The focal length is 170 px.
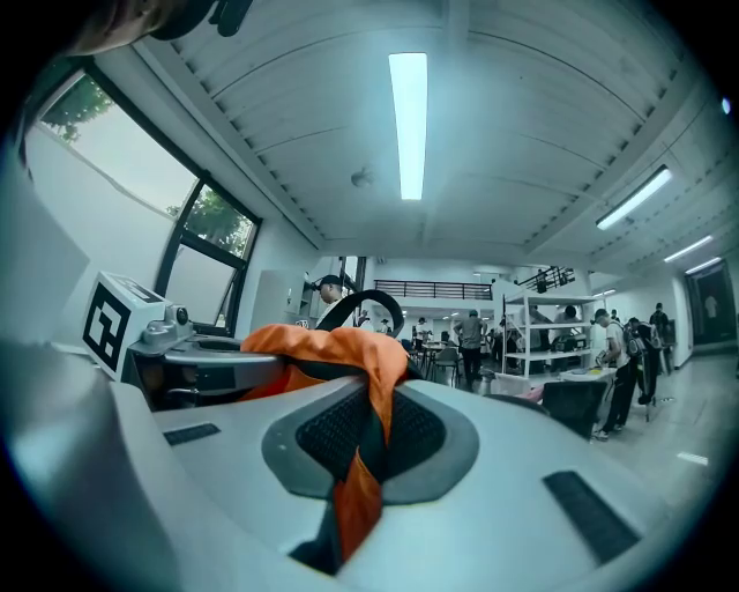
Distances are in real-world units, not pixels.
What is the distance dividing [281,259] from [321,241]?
3.506ft

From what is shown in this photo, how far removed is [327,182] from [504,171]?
6.267ft

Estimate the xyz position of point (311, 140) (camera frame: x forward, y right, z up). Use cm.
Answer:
(126.3, -57.3, 138.9)

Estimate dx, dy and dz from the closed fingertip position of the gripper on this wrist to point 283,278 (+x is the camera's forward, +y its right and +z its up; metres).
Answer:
(1.686, -0.981, 0.197)

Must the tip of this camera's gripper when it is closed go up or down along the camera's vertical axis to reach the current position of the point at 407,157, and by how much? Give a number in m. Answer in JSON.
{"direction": "up", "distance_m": 1.029}

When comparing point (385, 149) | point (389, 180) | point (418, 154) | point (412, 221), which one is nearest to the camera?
point (418, 154)

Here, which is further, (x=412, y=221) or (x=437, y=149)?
(x=412, y=221)

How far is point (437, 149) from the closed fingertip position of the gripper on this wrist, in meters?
1.84

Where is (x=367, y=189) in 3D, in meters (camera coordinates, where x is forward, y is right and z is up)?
(1.883, -0.065, 1.202)

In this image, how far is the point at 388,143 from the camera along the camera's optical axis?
4.217 ft

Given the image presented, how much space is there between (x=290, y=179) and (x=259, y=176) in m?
0.37

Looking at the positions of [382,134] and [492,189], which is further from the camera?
[492,189]

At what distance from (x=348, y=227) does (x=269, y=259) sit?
1324mm

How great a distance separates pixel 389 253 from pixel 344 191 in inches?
50.89

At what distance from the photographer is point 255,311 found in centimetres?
173.2

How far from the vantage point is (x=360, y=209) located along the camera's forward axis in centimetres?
227.5

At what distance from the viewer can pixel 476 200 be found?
1791 mm

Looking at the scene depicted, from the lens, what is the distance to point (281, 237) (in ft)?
7.07

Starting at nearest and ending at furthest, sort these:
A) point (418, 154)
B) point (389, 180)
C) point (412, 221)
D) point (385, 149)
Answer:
point (418, 154), point (385, 149), point (389, 180), point (412, 221)

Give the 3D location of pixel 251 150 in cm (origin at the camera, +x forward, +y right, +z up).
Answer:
(126.7, -124.2, 142.6)

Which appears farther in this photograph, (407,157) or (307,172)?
(307,172)

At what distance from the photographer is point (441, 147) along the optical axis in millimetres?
1224

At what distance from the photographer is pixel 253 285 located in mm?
1814

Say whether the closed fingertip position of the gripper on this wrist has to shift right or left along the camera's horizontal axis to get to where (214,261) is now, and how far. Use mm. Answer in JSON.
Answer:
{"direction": "left", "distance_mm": 1828}

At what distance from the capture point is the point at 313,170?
1.63 meters

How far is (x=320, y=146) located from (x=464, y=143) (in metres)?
1.31

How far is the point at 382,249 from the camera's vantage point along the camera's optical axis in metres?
2.94
